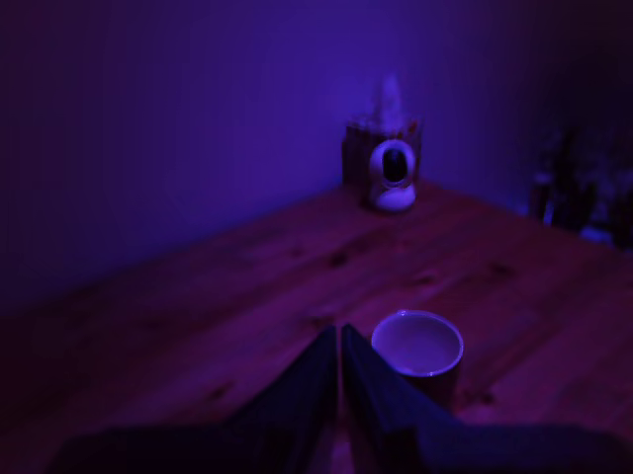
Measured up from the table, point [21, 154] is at 8.5 in.
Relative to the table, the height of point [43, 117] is 9.9 in.
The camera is 15.2 in above the table.
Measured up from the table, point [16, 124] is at 9.9 in.
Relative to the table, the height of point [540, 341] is 0.0 in.
